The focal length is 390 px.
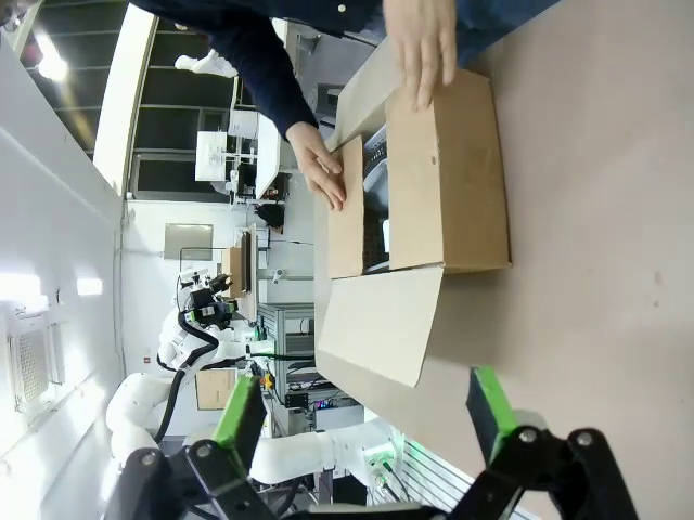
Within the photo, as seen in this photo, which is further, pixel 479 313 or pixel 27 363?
pixel 27 363

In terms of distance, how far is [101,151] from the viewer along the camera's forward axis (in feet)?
13.874

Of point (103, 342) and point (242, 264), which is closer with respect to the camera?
point (242, 264)

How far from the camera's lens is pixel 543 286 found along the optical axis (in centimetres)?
39.2

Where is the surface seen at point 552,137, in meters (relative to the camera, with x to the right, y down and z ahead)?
(0.222, -0.143, 0.371)

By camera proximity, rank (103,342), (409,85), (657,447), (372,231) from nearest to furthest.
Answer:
(657,447), (409,85), (372,231), (103,342)

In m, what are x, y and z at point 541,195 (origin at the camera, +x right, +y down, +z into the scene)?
(0.213, -0.080, 0.392)

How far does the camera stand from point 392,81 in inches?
20.19

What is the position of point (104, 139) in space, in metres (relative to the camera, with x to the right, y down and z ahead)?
(-3.141, -1.671, 4.216)

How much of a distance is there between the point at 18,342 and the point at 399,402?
2.711 metres

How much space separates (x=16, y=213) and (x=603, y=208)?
315.8 cm

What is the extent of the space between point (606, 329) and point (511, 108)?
0.922ft

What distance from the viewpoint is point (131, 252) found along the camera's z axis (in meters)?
4.791

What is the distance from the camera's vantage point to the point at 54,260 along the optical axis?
275.9 cm

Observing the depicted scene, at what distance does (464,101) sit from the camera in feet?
1.414

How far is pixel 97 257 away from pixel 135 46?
9.415 feet

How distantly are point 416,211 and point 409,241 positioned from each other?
0.034 m

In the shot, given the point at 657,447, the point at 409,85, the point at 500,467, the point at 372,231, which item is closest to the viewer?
the point at 500,467

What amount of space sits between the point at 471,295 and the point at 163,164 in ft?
17.620

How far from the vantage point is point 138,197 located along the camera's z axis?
15.716 feet

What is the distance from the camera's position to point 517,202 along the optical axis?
42.7cm

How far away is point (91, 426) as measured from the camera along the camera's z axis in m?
3.201

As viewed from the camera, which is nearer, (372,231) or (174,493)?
(174,493)
